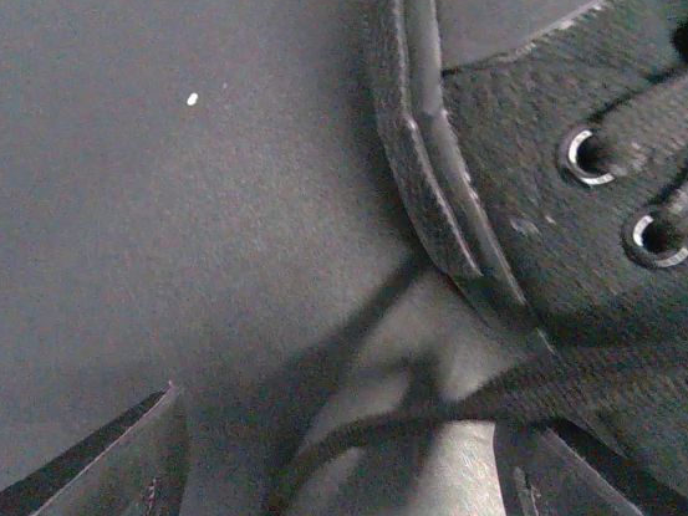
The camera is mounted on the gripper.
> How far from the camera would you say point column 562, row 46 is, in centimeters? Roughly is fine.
7 cm
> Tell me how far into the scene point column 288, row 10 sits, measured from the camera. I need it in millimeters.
112 mm
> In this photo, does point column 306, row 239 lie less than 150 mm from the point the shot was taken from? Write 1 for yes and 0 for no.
1
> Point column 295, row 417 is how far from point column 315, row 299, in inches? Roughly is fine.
1 in
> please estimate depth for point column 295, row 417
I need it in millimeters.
107 mm
